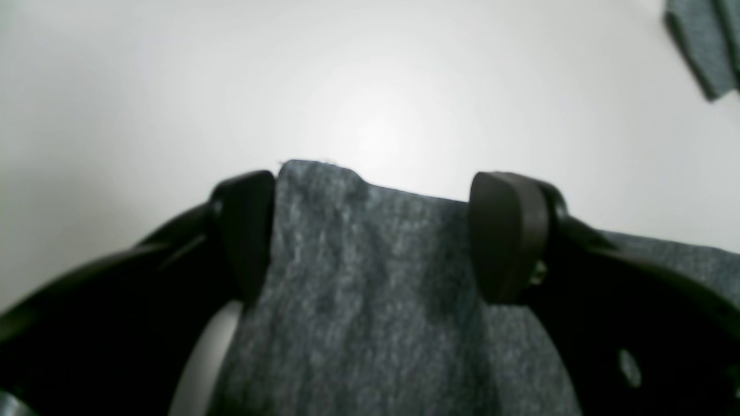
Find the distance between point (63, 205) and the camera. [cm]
Maybe 11.3 cm.
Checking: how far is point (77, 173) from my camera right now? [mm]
About 115 mm.
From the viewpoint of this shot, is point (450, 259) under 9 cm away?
No.
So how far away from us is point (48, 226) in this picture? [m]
Looks like 0.112 m.
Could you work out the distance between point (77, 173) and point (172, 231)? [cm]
I get 8.3 cm.
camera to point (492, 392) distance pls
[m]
That's 0.122 m.
